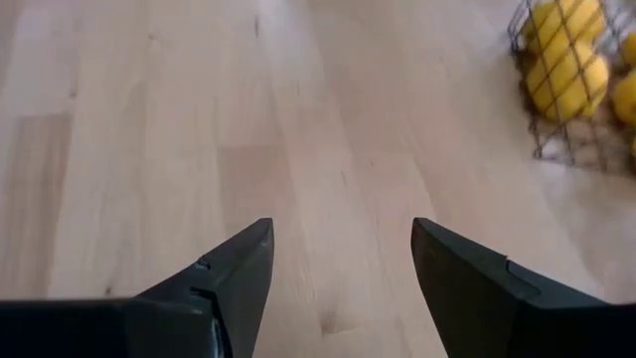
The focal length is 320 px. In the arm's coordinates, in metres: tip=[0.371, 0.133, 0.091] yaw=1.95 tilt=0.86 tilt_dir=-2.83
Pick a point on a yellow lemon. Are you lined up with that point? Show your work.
Yellow lemon: pixel (623, 95)
Spot straight below the gripper: (323, 284)
Error right in the image ≈ 0.271 m
Error up in the image ≈ 0.165 m
Image right, in the arm's axes = (cos(yaw), sin(yaw)) = (cos(1.95), sin(1.95)) = (-0.370, 0.929)
Image up, in the arm's axes = (-sin(yaw), cos(yaw)) = (-0.929, -0.370)
Move = error right × image right + error up × image up = 0.271 × (-0.370, 0.929) + 0.165 × (-0.929, -0.370) = (-0.254, 0.191) m
New position = tip + move = (0.371, 0.133) + (-0.254, 0.191) = (0.117, 0.324) m
Distance to move = √((-0.254)² + 0.191²) = 0.318 m
Lined up (within 0.02 m)? 0.318 ≥ 0.02, so no
